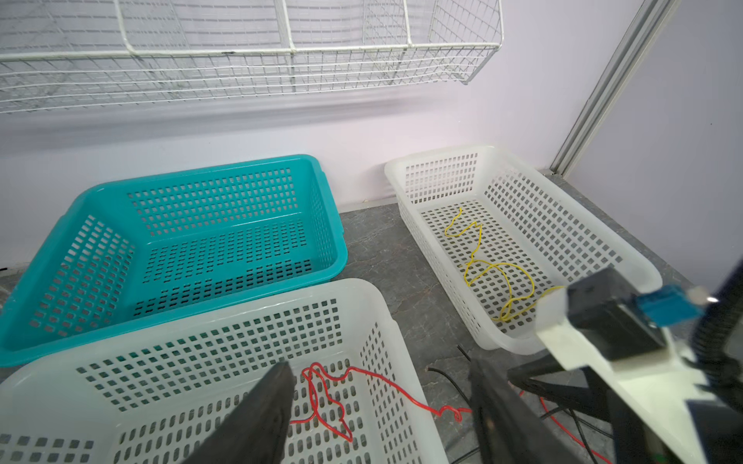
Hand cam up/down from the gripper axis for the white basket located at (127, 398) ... Down.
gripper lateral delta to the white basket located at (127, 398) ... Left: 26.5 cm.
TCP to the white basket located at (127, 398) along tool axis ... 11.6 cm.
